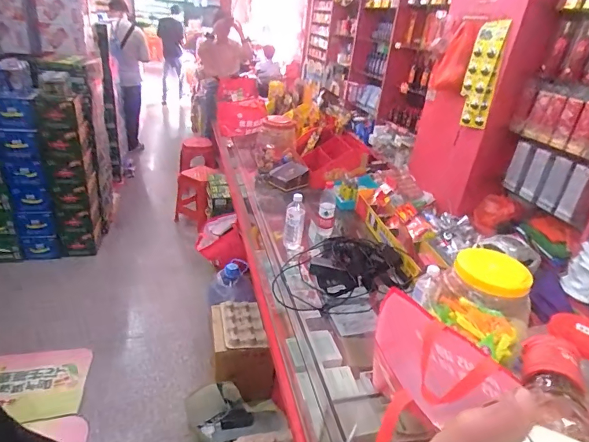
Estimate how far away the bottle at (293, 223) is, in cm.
143.0
